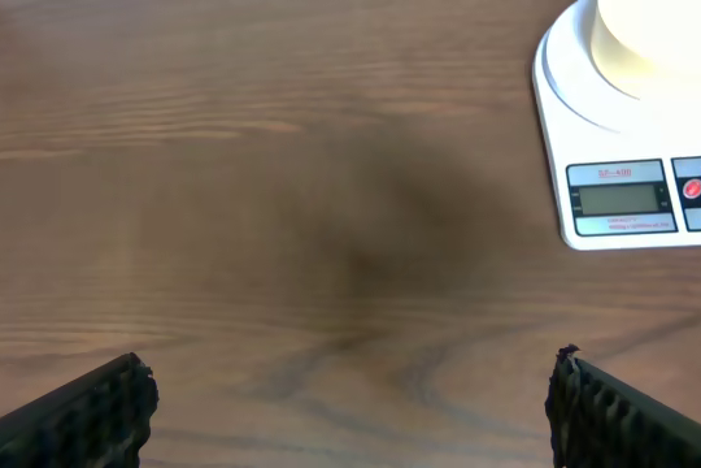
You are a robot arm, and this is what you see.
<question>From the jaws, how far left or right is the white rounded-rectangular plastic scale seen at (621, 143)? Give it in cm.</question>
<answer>It's 19.9 centimeters to the right.</answer>
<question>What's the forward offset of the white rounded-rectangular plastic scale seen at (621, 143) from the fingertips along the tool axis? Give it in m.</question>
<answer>About 0.238 meters along the axis.</answer>
